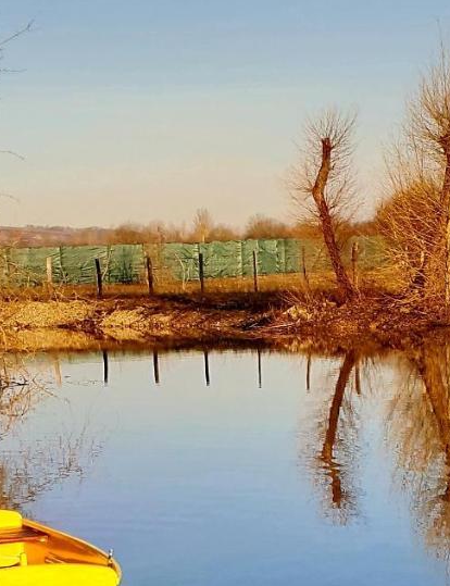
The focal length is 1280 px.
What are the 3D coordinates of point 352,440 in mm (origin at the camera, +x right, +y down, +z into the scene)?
(1737, 2005, 17294)

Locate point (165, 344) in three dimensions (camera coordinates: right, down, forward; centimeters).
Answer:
(-160, 139, 3488)

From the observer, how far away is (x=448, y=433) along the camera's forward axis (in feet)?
56.6

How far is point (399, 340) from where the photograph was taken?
3077 cm

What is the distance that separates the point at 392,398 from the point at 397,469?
5.86m

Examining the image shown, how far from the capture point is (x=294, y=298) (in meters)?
36.8

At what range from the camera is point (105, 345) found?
3536cm

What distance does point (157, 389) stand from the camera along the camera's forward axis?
24114mm

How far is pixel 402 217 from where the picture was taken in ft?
106

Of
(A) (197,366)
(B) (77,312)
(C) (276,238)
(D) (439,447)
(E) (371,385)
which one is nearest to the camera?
(D) (439,447)

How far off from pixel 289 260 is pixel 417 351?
21620 mm

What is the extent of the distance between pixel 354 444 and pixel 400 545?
17.9 ft

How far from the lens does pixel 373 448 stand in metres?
16.8

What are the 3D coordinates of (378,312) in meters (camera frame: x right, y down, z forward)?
(4.08, 0.52, 33.96)

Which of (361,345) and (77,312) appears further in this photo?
(77,312)

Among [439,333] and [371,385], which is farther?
[439,333]

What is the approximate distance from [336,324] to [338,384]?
11.1 metres

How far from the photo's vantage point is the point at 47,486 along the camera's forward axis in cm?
1531

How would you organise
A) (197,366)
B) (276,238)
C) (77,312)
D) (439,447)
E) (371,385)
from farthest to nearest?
(276,238), (77,312), (197,366), (371,385), (439,447)

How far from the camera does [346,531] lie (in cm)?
1228

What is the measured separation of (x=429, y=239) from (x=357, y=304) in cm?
321

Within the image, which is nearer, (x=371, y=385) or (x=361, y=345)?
(x=371, y=385)

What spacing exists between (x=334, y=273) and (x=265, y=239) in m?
11.6
